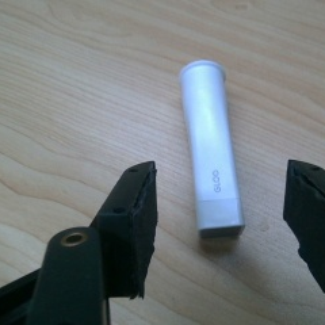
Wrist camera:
From the camera, how far is the white glue stick near x=213, y=148 in mm? No need to be exact. Just the number.
135
In the real world, how wide is the white glue stick near x=213, y=148 in mm? No need to be exact. Just the number.
20
Measure the white glue stick near x=213, y=148 for me, longest side. Give it in mm. No need to be exact. Just the number.
91
